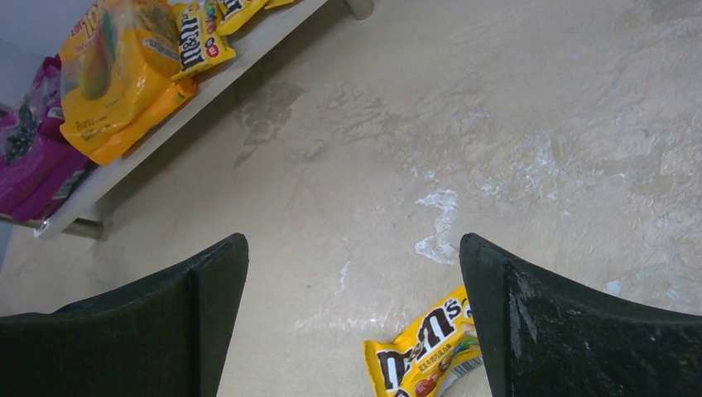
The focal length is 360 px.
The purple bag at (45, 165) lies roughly 39.2 cm from the fingertips.
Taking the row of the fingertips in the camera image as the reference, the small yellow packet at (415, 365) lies below it.
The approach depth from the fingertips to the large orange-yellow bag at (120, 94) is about 22.0 cm.
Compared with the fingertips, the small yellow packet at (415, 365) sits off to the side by 3.8 cm right.
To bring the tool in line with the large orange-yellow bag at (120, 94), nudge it left.
